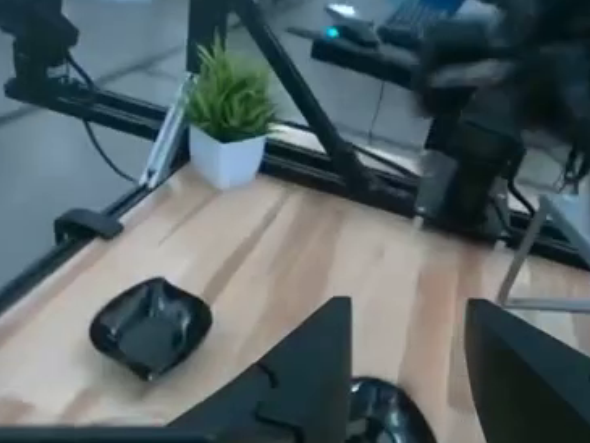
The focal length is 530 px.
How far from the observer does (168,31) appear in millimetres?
3817

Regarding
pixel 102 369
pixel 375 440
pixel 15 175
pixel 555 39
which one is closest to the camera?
pixel 555 39

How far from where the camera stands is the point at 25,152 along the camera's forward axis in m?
2.34

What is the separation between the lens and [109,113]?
2.424 feet

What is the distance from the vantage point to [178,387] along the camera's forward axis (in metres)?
0.40

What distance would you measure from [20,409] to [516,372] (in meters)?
0.38

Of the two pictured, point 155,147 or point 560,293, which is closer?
point 560,293

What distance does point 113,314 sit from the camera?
42.4 centimetres

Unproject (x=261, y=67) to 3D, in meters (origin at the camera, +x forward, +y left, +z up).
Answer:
(0.609, 0.037, 0.178)

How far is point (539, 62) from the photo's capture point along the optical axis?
0.933 feet

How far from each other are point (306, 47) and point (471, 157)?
64.9 cm

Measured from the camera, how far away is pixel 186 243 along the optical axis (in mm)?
551

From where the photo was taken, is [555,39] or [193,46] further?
[193,46]

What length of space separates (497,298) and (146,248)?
0.37 metres

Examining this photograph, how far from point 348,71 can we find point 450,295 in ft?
2.44

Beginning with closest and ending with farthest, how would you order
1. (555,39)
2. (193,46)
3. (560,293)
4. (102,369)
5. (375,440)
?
(555,39)
(375,440)
(102,369)
(560,293)
(193,46)

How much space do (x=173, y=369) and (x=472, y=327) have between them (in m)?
0.36

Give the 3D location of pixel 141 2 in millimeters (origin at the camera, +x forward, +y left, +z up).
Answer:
(4263, 1185, 1721)

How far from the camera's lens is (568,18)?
28.2 cm

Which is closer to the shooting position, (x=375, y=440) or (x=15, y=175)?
(x=375, y=440)

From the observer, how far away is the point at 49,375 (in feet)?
1.30

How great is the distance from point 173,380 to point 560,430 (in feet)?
1.24

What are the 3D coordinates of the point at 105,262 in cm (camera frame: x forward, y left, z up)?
(50.9, 17.3, -3.9)
